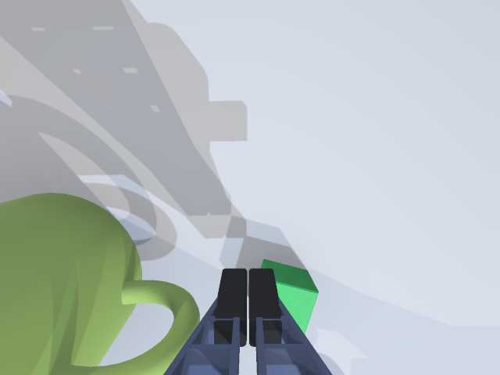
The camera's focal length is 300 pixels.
| approach-axis distance from fingertips to point (409, 125) | 1.2 inches |
| point (437, 276) offset from the gripper tips along pointing direction | 1.2 inches |
| left or right from the fingertips to the cube | right |
| gripper-frame offset to point (59, 188) | 3.7 inches left; 1.4 inches up; 1.0 inches forward |
| the mug left-right relation to gripper | left |
| sideways offset of point (409, 125) from fingertips | 3.2 inches right |
| side offset from the fingertips to point (437, 276) | 4.1 inches right |
| fingers-to-cube vertical offset, tool frame | 0.3 inches down |
